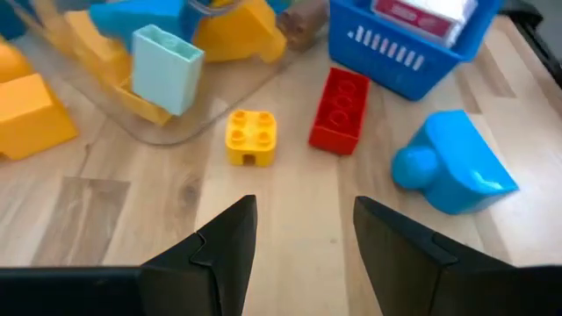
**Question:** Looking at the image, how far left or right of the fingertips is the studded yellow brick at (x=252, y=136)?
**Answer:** 3.0 cm to the left

